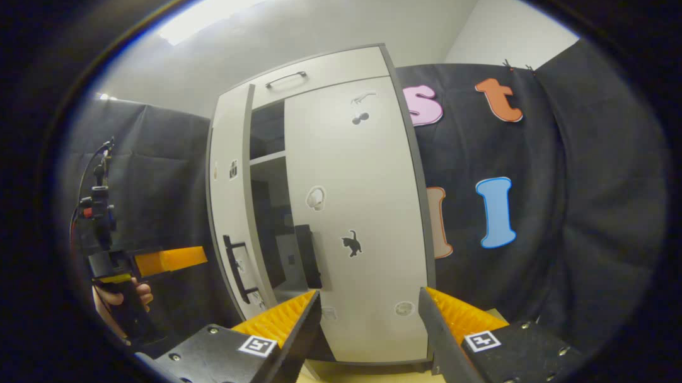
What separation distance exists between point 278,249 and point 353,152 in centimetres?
55.3

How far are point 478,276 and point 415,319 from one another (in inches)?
20.84

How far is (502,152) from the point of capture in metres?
0.64

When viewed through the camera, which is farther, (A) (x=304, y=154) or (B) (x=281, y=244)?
(B) (x=281, y=244)

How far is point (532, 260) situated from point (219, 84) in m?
1.91

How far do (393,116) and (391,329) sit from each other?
53.1 centimetres

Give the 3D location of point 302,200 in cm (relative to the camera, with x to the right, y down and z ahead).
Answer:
(-8.1, 2.1, 42.5)

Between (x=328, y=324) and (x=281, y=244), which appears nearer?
(x=328, y=324)

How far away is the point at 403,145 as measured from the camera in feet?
1.22

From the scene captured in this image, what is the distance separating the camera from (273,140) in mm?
798

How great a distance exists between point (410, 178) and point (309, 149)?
220 millimetres

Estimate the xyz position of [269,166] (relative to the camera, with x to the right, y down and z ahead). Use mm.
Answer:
(-213, -86, 580)

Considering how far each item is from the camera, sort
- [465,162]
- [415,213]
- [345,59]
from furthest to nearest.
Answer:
[465,162]
[345,59]
[415,213]

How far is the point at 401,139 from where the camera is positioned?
1.233 feet

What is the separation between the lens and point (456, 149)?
71.8cm

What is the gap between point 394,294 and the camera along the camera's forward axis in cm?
35.7

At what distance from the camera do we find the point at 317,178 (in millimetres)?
419

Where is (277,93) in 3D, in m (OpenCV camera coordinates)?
(-0.176, -0.296, 0.470)

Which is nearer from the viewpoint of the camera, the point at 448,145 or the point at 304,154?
the point at 304,154

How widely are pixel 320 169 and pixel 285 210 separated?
16.07 inches

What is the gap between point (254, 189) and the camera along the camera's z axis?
699mm

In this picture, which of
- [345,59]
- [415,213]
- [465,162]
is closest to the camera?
[415,213]

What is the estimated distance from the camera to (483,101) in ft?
2.23
